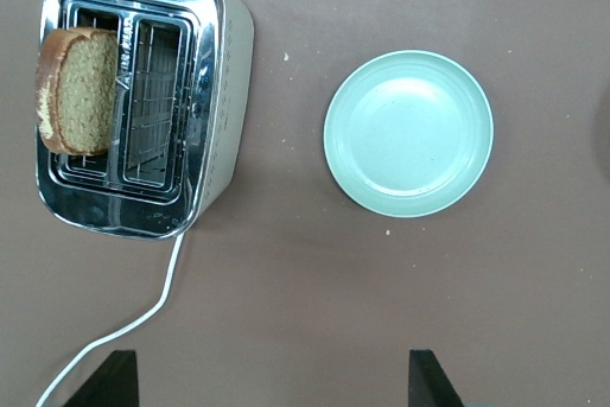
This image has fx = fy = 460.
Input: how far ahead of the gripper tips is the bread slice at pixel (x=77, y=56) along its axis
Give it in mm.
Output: 206 millimetres.
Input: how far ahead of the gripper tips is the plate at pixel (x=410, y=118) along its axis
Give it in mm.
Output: 402 millimetres.
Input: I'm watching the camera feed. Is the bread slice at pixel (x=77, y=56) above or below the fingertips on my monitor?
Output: Above.
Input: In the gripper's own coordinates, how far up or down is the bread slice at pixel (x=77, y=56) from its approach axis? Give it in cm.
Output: Up: 14.6 centimetres.
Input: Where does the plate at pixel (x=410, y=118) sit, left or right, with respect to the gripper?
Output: Right.
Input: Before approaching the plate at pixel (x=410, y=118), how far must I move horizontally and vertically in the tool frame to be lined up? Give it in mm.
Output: Right: 137 millimetres / up: 109 millimetres.
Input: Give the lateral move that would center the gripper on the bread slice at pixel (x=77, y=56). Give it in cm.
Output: Left: 16.7 centimetres.
